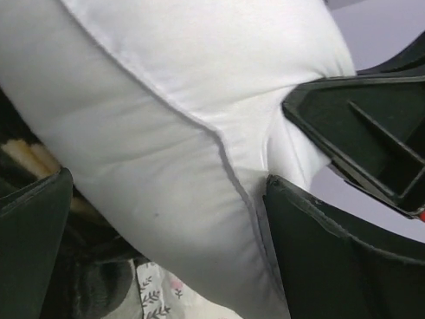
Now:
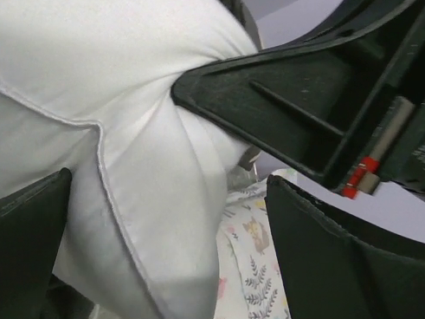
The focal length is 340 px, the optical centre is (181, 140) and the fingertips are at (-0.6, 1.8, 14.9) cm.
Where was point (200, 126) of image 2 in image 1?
[299, 138]
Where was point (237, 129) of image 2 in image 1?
[329, 144]
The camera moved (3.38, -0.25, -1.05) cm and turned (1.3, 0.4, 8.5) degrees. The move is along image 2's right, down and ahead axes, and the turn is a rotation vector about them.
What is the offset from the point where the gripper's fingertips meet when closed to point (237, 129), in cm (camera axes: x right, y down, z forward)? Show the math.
Same point in image 1: (329, 144)
Lens distortion: small
Without the rotation = (329, 144) rotated by (-1.3, -0.4, -8.5) degrees = (326, 130)
Shift in x = 326 - 237 = 89 px
Pixels from centre = 326 - 181 = 145 px
Depth = (focal length × move right - pixels from centre × move ahead) / shift = (340 × 3.38 - 145 × (-1.05)) / 89 = (1149.2 - (-152.25)) / 89 = 1301.45 / 89 = 14.6 cm
Right of the camera = (x - centre x) × depth / focal length = (237 - 181) × 14.6 / 340 = 2.4 cm
Down from the camera = (y - centre y) × depth / focal length = (129 - 140) × 14.6 / 340 = -0.5 cm
From the fingertips = (right, down, depth) - fingertips = (2.4, -0.5, 14.6) - (-0.6, 1.8, 14.9) = (3.0, -2.3, -0.3) cm
Between the fingers? no
